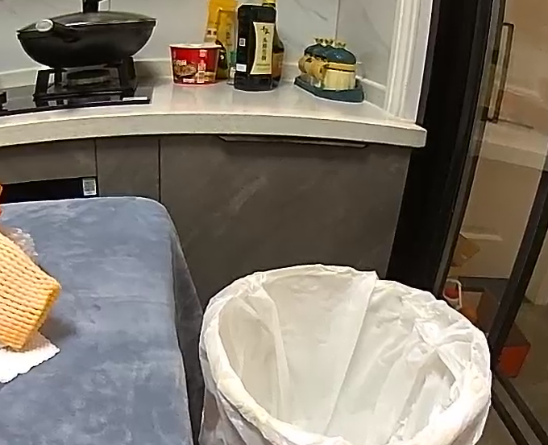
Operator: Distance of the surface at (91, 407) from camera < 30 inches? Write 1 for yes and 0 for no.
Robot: 1
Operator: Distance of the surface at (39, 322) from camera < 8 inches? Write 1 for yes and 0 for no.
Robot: 0
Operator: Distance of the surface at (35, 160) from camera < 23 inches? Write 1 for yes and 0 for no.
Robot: 0
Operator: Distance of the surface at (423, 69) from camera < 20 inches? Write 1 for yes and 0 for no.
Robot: 0
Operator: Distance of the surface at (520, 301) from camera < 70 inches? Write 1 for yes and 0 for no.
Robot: 1
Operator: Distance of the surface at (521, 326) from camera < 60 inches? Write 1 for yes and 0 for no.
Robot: 1
